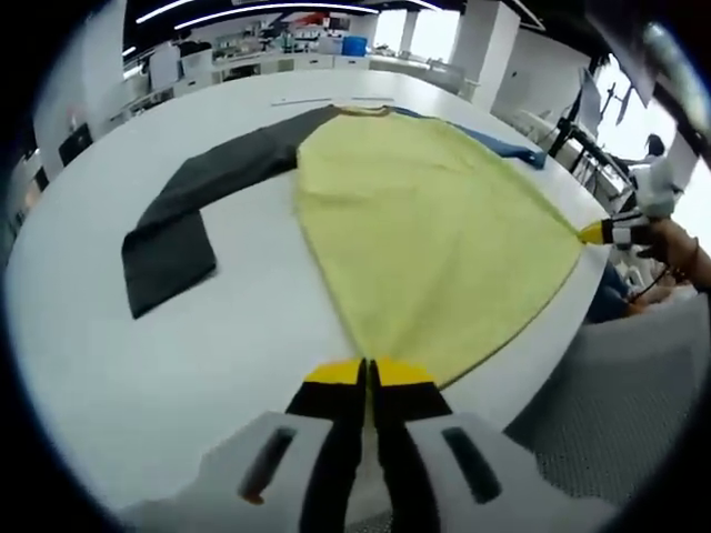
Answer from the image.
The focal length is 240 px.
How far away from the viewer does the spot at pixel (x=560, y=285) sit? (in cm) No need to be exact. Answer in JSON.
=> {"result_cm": 18}
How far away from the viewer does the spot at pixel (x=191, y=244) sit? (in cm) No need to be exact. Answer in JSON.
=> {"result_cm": 15}
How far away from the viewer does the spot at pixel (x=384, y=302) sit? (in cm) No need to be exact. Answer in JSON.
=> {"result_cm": 15}
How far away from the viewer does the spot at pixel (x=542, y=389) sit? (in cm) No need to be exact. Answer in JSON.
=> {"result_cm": 12}
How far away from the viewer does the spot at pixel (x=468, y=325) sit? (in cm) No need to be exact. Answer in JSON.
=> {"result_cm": 15}
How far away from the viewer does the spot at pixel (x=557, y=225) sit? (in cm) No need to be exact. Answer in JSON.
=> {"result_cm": 25}
